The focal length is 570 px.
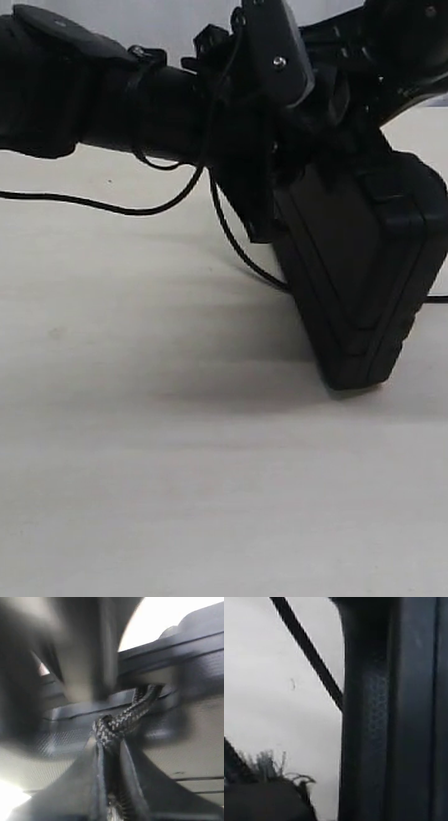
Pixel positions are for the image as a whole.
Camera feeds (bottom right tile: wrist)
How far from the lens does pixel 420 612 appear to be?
10.8 cm

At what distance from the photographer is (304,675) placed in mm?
351

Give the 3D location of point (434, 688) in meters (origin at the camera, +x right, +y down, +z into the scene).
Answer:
(0.019, -0.004, 0.107)

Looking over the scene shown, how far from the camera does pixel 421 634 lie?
108mm

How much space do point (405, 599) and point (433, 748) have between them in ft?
0.095

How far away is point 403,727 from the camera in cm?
10.8

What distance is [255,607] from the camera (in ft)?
1.187

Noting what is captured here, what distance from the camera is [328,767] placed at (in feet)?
1.126

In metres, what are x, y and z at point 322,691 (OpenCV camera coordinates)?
(-0.008, -0.010, 0.348)

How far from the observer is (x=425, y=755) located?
0.106m

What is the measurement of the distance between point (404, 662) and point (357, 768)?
2.8 centimetres

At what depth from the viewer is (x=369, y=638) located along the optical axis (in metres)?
0.124

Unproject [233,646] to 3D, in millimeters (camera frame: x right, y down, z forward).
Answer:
(-62, -38, 363)

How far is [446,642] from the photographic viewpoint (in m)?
0.107
